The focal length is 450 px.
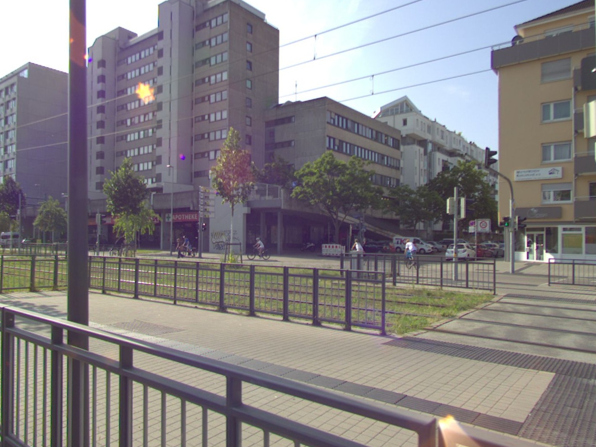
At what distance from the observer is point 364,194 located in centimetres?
4188

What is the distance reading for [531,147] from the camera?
33656 millimetres

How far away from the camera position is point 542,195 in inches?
1310

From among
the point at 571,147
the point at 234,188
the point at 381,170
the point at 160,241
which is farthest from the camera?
the point at 381,170

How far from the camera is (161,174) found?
68407mm

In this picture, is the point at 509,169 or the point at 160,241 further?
the point at 160,241

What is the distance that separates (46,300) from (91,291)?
2203mm

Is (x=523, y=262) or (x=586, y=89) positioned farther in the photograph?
(x=523, y=262)

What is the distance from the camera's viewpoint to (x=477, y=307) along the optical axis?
10740mm

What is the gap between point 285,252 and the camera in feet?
169

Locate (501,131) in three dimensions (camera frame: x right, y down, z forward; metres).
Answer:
(14.70, -6.57, 34.76)

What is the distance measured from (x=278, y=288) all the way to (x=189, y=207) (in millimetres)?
42666

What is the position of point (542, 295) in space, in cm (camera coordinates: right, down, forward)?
(667, 192, 1323)

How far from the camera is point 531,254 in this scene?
39.4 m

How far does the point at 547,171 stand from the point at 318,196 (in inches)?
661

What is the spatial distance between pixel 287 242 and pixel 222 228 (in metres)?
17.4

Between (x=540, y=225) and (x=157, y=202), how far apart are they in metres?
38.6

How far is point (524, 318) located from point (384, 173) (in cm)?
7163

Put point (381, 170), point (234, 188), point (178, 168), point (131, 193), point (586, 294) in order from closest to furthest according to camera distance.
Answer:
1. point (586, 294)
2. point (234, 188)
3. point (131, 193)
4. point (178, 168)
5. point (381, 170)

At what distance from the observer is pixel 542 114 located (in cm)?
3350

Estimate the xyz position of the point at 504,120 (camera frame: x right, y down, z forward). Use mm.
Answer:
(14865, -7253, 34649)

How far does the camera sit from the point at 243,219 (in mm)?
45094
